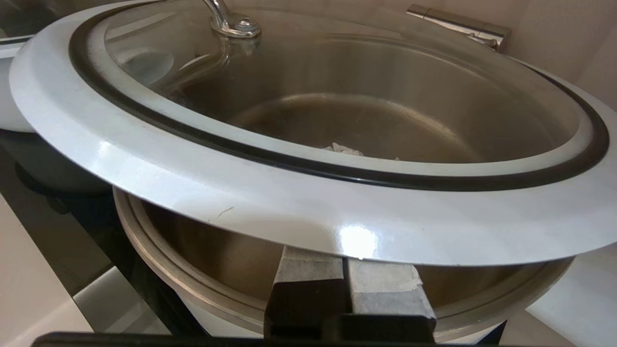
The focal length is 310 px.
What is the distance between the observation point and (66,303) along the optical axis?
0.241 meters

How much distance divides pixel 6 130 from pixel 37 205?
0.184 m

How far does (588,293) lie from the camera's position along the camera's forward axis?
16.0 cm

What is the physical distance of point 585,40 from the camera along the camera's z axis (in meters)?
0.278

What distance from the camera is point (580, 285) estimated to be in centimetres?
16.5

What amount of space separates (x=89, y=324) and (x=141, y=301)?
0.037 m

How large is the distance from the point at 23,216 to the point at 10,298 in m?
0.096

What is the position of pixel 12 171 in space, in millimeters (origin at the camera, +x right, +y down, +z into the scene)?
(-345, -5, 355)

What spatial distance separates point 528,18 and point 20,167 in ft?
1.893

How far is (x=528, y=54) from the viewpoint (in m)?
0.310

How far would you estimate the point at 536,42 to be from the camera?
302 mm

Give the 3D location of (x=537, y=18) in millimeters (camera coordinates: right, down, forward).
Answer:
(219, -152, 294)

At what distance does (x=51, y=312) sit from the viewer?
0.235 meters

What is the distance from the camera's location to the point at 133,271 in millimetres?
264

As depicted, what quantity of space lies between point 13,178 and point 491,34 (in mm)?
532

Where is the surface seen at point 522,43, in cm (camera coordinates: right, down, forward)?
(21.5, -13.4, 30.9)

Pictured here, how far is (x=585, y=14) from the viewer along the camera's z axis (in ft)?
0.894
